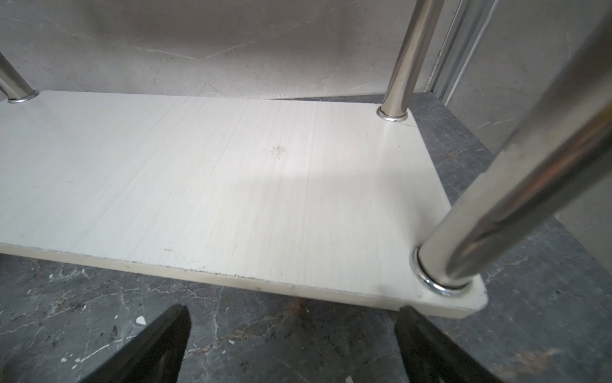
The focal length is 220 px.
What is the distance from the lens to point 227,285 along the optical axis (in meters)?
0.128

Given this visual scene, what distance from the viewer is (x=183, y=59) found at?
0.366 meters

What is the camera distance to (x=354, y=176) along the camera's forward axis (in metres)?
0.173

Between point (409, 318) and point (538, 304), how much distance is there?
0.163 meters

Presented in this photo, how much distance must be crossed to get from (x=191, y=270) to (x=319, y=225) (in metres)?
0.082

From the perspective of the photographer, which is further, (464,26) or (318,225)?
(464,26)

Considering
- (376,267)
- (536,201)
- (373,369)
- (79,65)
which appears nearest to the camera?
(536,201)

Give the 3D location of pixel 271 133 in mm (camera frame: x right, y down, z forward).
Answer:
(-35, -53, 209)

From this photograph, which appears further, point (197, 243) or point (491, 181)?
point (197, 243)

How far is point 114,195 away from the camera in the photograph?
157mm

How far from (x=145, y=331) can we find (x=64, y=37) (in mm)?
508

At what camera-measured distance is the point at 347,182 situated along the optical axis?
169 millimetres

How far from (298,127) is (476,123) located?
335mm

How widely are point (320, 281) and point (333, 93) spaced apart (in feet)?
1.287

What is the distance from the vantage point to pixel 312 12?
1.127 ft

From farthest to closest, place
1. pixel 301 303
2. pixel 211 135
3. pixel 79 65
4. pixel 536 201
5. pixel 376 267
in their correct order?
pixel 79 65 → pixel 211 135 → pixel 301 303 → pixel 376 267 → pixel 536 201

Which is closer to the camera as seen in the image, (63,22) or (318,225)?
(318,225)

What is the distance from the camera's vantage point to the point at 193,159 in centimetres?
18.3

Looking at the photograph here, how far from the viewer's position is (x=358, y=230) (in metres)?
0.141

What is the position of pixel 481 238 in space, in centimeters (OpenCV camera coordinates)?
(7.1, 1.8, 9.2)

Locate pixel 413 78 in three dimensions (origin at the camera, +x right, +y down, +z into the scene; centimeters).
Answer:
(9.6, -9.5, 20.1)

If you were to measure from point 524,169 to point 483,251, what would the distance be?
39 mm

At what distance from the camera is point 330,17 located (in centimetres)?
35.0
